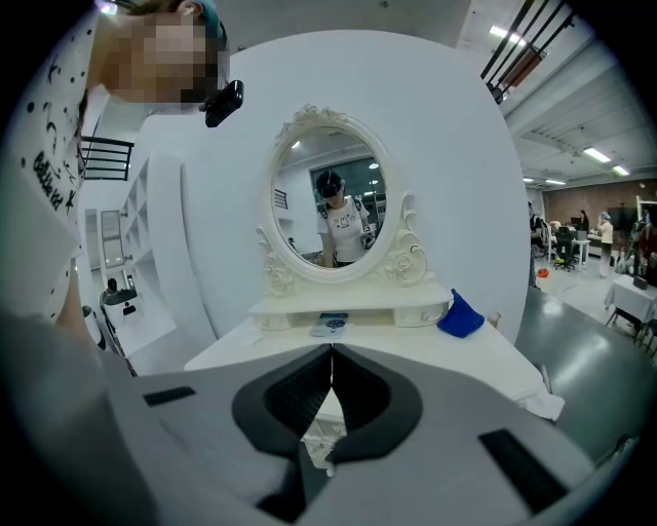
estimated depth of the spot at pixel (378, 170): 19.3in
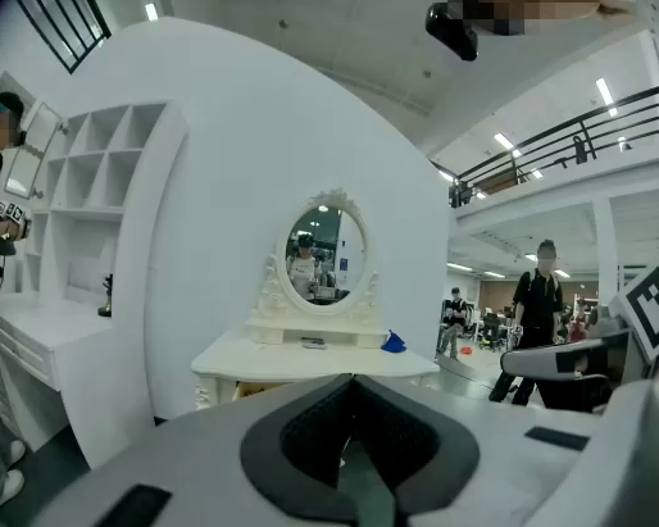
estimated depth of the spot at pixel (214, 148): 39.6in
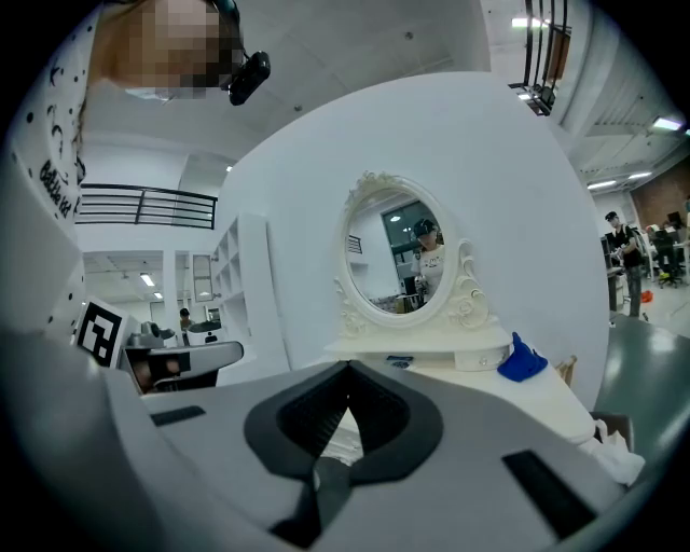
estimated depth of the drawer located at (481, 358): 14.8in
